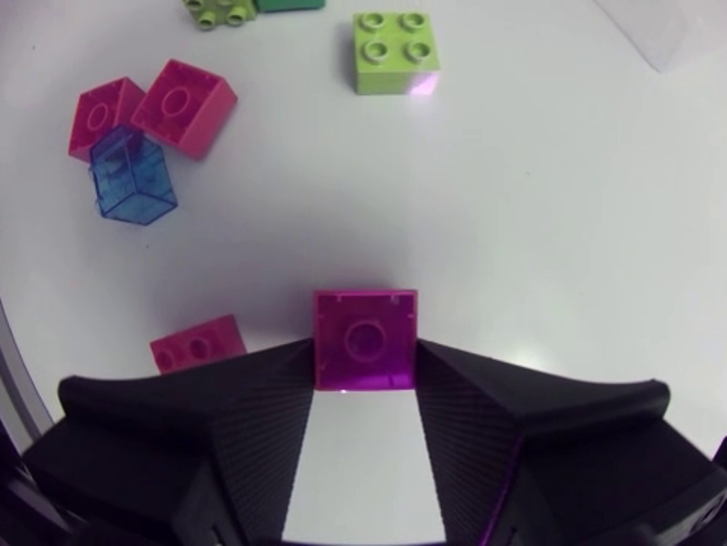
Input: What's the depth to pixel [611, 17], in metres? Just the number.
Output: 0.129
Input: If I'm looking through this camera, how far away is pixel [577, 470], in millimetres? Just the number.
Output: 34
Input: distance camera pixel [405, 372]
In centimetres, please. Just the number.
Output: 10.0
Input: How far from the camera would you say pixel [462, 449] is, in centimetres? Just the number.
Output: 6.1
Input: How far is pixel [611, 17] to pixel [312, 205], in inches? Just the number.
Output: 8.8
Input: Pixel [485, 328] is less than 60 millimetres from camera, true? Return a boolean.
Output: False
